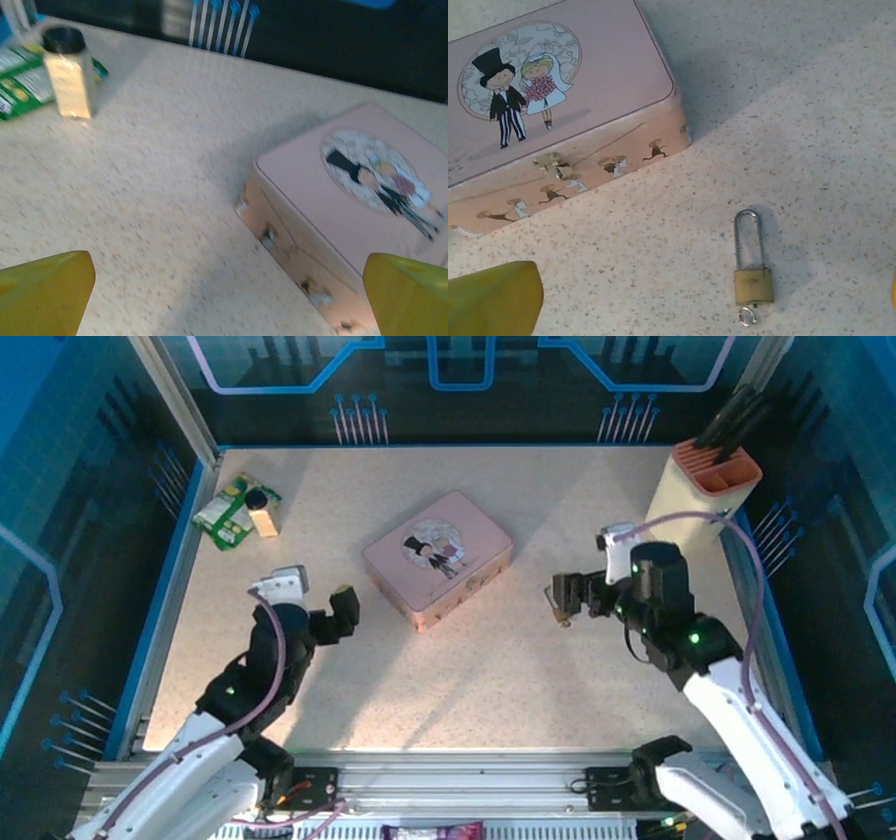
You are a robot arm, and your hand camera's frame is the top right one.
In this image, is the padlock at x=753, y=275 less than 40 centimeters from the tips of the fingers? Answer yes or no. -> Yes
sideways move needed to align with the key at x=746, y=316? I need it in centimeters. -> Around 2.6 centimeters to the right.
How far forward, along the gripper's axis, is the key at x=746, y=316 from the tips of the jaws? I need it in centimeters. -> Estimated 12.5 centimeters.
